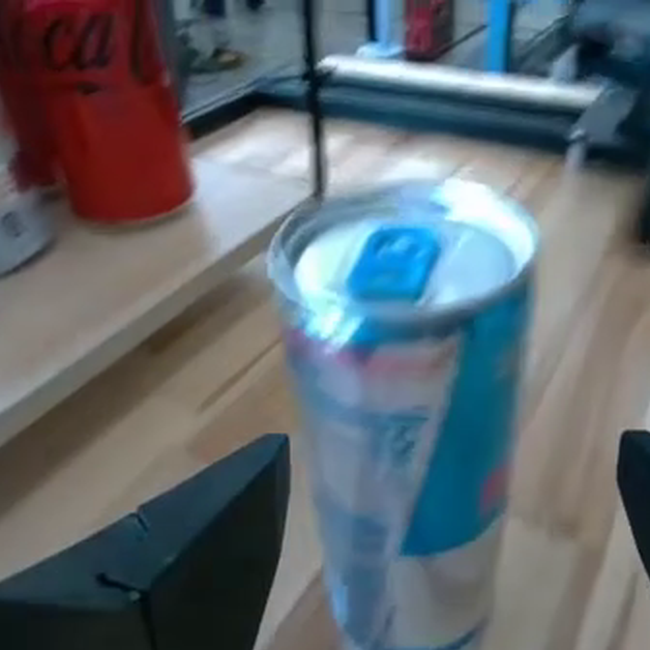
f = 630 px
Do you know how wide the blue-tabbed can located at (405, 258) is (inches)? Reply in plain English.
Side to side, the width of the blue-tabbed can located at (405, 258) is about 1.9 inches.

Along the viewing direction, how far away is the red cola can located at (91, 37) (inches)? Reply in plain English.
The scene depth at the red cola can located at (91, 37) is 10.2 inches.

